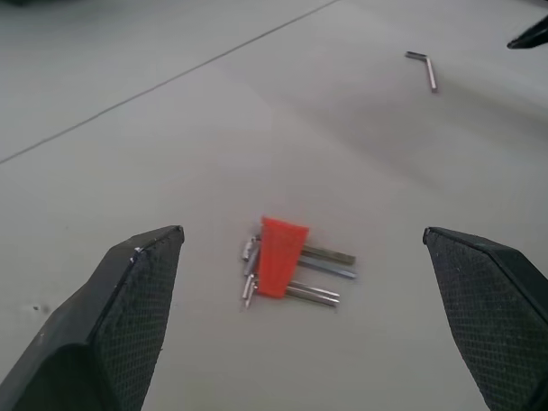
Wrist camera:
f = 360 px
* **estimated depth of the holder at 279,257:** 20.6 cm
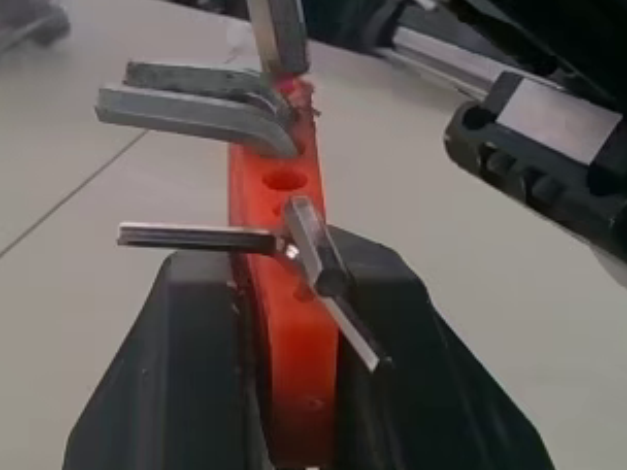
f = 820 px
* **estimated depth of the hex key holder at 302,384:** 7.5 cm
